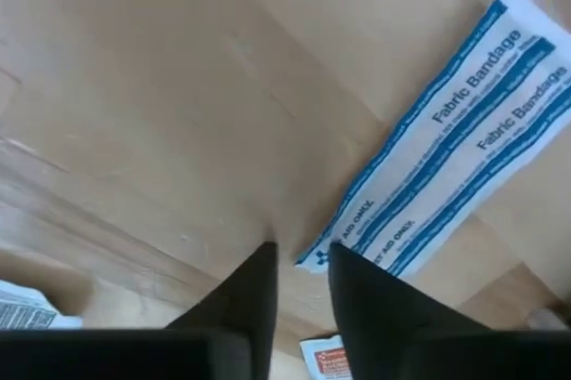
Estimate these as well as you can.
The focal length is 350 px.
### what sideways move puts the gripper in line with the blue-printed strip at column 391, row 144? Answer in metres. Use signs: + is right.
0.018

### Please report the left/right offset of the white packet at column 521, row 79 from the gripper. Answer in metres. Positive means right.
0.046

### Which direction along the image's vertical axis must the gripper shift to point at the blue-printed strip at column 391, row 144?
up

